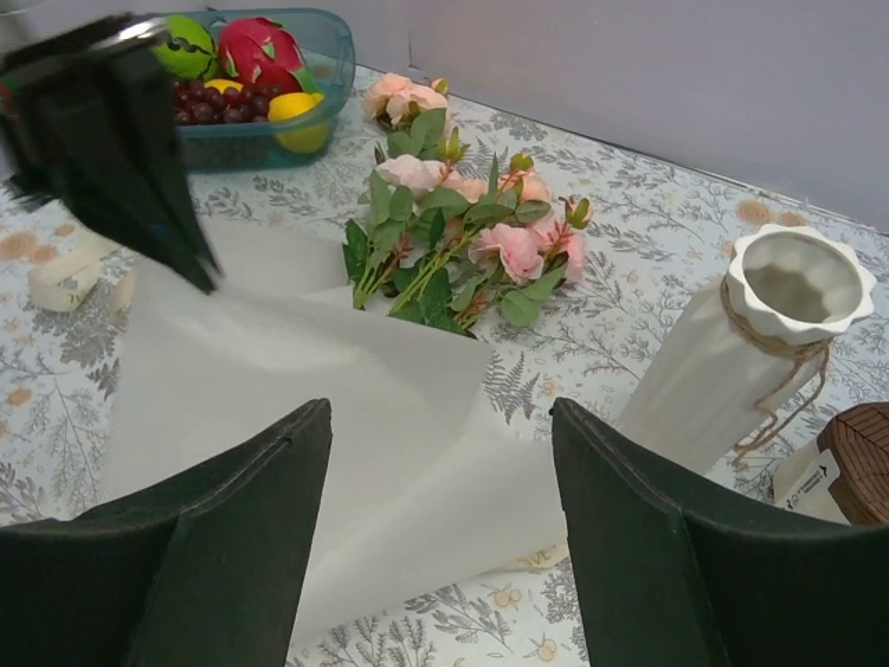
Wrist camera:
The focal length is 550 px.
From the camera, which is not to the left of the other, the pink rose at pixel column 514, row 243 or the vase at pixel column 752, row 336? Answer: the vase
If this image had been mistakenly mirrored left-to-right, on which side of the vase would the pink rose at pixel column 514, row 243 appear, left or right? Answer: right
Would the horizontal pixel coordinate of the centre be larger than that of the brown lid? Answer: no
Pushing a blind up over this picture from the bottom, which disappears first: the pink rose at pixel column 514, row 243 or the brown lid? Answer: the brown lid
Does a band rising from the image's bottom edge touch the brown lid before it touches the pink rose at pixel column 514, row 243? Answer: yes
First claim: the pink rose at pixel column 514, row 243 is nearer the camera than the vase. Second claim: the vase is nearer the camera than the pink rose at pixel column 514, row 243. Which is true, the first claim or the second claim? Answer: the second claim
